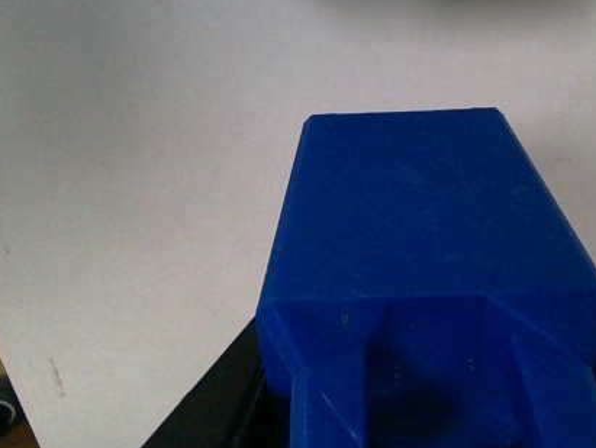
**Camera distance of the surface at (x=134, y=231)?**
231 millimetres.

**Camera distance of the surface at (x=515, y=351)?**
69 millimetres.

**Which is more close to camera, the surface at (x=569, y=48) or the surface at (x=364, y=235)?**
The surface at (x=364, y=235).

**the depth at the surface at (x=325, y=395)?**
68 millimetres.

